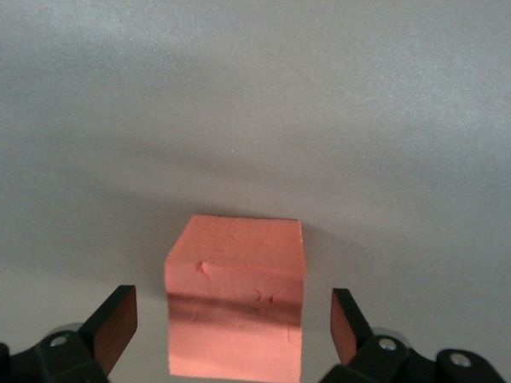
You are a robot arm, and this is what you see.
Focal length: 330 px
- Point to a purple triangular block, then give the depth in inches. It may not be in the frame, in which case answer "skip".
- skip
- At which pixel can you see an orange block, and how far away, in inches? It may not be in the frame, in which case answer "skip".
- (235, 303), 5.4 in
